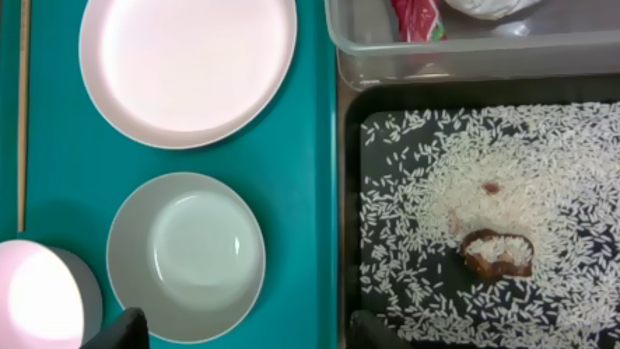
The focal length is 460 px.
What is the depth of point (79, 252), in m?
0.40
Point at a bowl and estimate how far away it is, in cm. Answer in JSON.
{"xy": [185, 247], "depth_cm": 36.8}
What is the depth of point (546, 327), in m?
0.30
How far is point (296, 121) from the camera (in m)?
0.36
